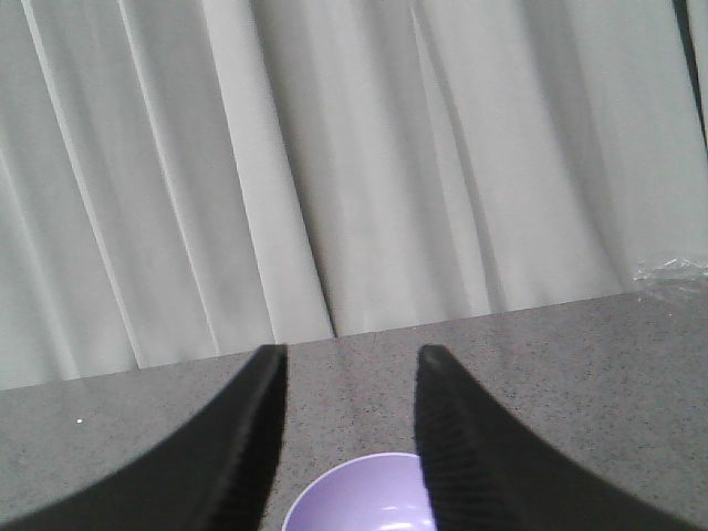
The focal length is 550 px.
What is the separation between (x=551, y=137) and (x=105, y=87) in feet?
2.016

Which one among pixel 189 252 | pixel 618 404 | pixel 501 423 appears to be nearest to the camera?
pixel 501 423

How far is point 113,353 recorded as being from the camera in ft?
2.923

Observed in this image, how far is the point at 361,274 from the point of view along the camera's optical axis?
2.696 feet

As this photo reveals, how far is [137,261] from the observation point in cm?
84.0

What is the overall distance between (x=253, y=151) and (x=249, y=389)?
2.239 feet

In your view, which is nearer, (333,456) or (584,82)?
(333,456)

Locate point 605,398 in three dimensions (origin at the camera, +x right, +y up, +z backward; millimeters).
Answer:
(249, -148, -547)

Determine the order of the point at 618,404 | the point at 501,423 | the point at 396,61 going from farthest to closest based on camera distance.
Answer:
the point at 396,61
the point at 618,404
the point at 501,423

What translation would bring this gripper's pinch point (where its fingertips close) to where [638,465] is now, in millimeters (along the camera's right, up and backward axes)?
(234, -147, -333)

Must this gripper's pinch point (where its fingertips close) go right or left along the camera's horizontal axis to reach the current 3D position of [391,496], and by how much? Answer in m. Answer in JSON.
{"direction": "right", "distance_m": 0.030}

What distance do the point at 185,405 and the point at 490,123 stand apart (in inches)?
21.35

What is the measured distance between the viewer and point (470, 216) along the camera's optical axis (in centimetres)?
78.3

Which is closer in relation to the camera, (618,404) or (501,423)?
(501,423)

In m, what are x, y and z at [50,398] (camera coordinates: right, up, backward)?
(-0.462, -0.229, -0.849)

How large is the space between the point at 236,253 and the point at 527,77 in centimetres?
47.4

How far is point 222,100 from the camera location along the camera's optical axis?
29.62 inches

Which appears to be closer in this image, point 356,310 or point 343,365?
point 343,365

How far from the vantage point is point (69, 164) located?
0.814 metres

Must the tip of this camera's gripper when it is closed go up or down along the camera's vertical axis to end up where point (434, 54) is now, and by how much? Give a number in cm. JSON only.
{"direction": "up", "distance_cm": 28.7}

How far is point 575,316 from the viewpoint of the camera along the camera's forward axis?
2.401ft

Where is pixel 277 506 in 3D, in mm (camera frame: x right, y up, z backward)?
(-68, -231, -498)

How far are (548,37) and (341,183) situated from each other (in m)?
0.334

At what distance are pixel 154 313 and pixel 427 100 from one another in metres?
0.523

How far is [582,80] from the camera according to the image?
738mm

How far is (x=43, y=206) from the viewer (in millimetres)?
825

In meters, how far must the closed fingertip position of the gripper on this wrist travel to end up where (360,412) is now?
0.520
